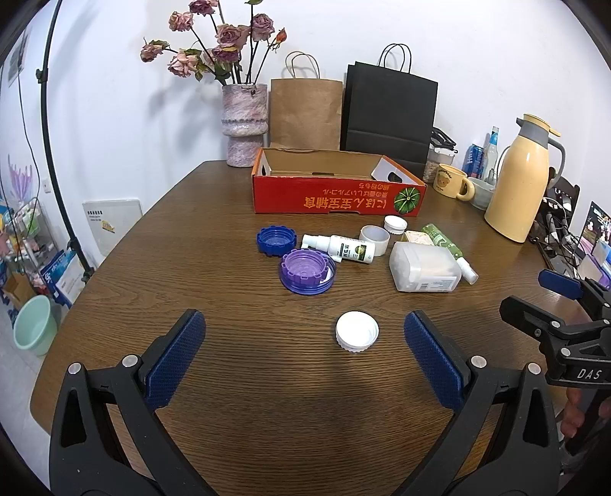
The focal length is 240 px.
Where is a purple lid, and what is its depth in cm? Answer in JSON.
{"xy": [307, 270], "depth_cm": 26.4}
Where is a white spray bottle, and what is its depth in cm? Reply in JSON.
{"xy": [340, 248], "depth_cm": 29.8}
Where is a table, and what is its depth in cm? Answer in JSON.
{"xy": [237, 382], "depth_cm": 16.6}
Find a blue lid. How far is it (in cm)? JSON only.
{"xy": [276, 239], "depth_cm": 31.9}
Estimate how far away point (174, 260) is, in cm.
28.5
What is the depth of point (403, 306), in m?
0.247
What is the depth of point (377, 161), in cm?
58.7
